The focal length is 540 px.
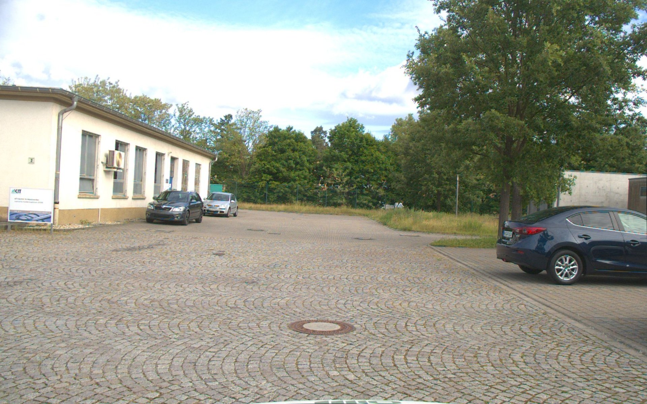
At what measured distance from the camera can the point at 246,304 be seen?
7.45 metres

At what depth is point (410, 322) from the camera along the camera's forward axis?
6631mm

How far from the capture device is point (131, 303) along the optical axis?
7.26 m

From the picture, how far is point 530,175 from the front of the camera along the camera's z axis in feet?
59.8

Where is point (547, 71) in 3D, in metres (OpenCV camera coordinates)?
(6.36, -3.53, 15.80)

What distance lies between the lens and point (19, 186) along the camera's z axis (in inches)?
689

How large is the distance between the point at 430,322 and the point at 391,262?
6.24 meters

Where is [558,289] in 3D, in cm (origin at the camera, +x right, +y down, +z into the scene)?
(403, 153, 956)

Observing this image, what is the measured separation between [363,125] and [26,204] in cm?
5696

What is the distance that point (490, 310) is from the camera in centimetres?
765

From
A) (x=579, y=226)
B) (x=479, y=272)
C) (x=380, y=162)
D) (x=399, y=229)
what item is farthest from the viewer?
(x=380, y=162)

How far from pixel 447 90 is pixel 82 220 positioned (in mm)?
13701

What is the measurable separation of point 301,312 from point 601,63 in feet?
42.4

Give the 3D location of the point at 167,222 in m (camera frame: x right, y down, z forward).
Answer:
(-7.24, 1.03, 24.46)

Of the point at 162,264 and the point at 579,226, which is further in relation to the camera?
the point at 162,264

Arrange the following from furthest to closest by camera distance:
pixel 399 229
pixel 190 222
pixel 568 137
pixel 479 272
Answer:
pixel 399 229 > pixel 190 222 > pixel 568 137 > pixel 479 272

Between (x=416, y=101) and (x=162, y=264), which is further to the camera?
(x=416, y=101)

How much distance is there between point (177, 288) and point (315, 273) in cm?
298

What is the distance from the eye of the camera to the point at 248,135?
67946mm

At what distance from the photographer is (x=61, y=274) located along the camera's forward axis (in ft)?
30.7

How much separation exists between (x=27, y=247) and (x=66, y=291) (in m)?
5.65

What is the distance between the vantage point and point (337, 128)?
68.7m

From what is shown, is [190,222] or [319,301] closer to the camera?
[319,301]
